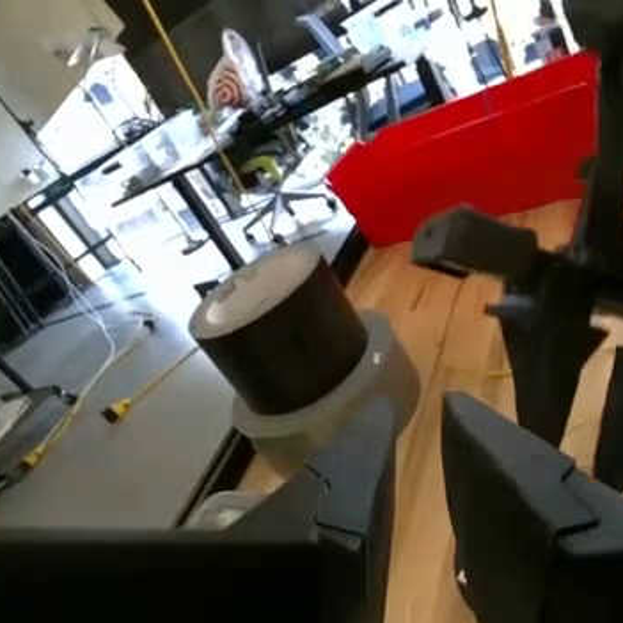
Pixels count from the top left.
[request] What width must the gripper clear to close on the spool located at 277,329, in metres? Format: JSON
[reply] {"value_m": 0.099}
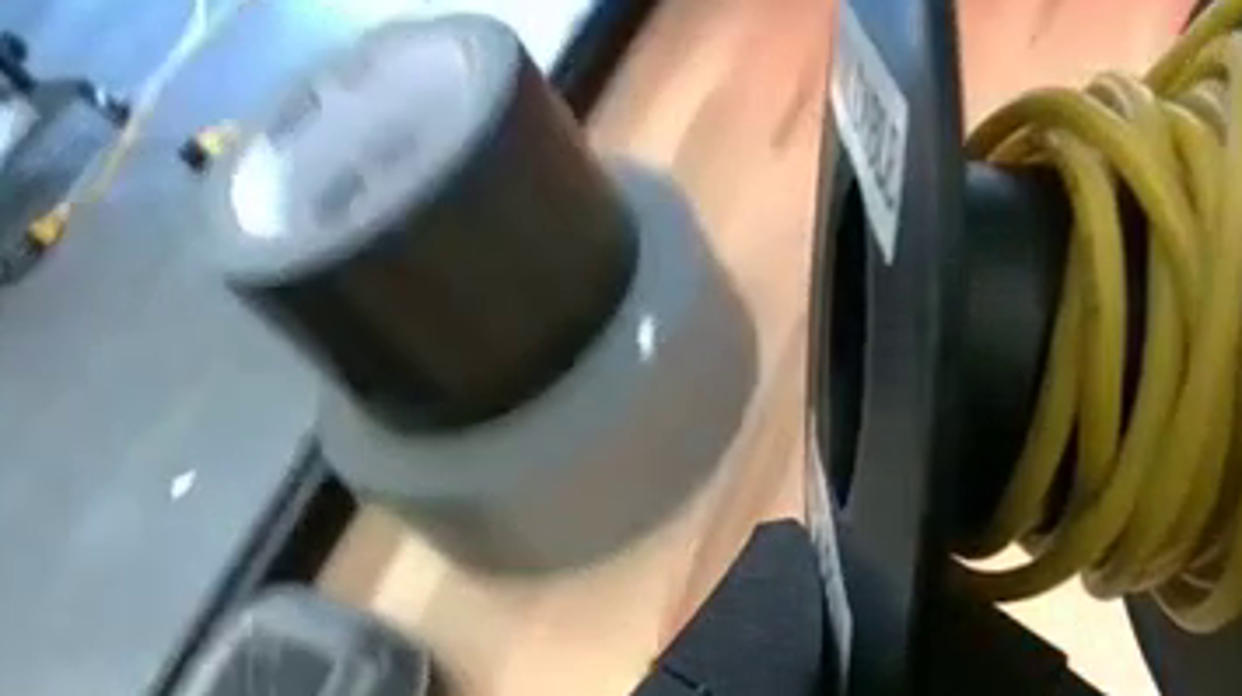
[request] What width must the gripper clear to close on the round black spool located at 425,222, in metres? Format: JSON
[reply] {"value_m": 0.096}
